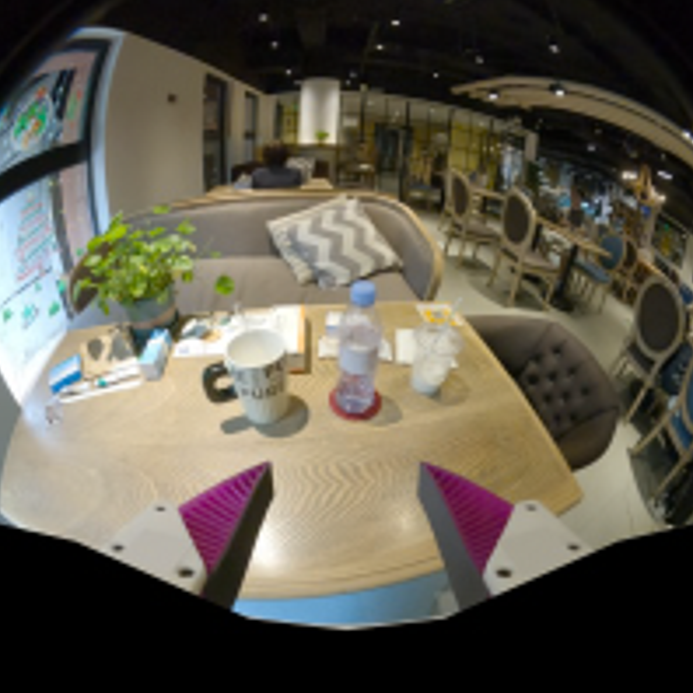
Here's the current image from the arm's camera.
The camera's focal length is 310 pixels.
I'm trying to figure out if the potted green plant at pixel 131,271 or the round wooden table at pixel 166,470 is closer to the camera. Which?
the round wooden table

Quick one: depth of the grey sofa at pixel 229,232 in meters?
approximately 1.46 m

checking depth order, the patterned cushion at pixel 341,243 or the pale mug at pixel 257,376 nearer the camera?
the pale mug

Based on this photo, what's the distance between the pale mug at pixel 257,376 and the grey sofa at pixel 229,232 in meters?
approximately 1.35 m

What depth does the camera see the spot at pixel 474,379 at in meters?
approximately 0.58 m

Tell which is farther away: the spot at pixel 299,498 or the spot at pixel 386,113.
the spot at pixel 386,113

